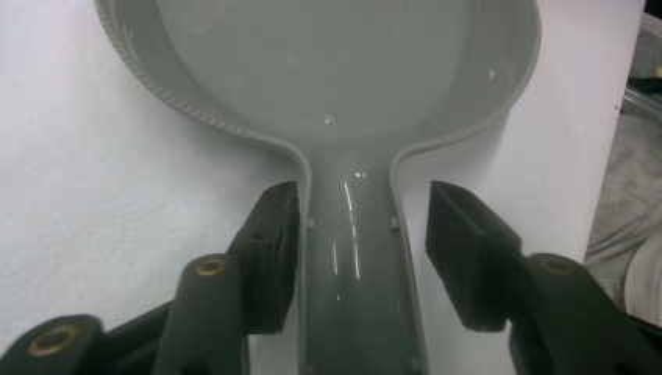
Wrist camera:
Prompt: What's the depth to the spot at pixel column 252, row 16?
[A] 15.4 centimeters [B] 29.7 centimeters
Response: A

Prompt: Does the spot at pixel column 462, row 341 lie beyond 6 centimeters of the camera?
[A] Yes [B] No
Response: A

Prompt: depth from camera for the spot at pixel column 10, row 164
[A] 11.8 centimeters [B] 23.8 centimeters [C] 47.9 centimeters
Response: A

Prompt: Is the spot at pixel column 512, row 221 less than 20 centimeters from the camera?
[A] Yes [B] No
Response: A

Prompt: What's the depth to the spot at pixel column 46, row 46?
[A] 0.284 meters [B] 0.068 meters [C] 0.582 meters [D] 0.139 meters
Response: D

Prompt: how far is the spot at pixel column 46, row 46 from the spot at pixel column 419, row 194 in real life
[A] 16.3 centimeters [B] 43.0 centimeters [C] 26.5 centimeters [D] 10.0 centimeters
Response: A

